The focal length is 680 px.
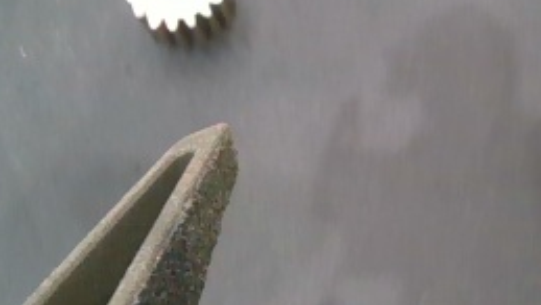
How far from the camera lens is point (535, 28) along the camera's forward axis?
0.982ft

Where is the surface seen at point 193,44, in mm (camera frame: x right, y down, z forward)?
(-33, -48, 325)

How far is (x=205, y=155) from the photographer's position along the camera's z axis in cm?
11.7

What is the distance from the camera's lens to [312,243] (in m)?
0.291

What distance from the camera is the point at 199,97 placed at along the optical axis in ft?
1.045

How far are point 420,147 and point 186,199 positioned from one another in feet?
0.660

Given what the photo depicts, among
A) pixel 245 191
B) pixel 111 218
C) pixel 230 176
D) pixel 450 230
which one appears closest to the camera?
pixel 111 218

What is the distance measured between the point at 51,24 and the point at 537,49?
0.223 metres

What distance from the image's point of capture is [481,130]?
291 mm

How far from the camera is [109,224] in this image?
0.103 meters

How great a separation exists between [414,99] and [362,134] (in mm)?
29

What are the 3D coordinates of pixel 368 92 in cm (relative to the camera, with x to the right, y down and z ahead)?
(4.4, -2.7, 30.5)

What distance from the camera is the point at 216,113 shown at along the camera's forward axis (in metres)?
0.315

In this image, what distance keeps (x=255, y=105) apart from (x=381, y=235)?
0.081m

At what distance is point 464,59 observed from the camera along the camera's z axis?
0.301 metres

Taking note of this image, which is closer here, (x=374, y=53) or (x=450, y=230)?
(x=450, y=230)

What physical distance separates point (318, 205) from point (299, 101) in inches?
1.91

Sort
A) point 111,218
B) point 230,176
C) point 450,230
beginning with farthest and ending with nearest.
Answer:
point 450,230 > point 230,176 > point 111,218

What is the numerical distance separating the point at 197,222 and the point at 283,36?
219mm

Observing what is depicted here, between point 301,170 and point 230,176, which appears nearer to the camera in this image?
point 230,176

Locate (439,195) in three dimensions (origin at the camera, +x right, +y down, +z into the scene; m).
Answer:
(0.073, 0.018, 0.286)

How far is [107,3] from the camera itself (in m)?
0.340

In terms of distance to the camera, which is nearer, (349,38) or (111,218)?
(111,218)
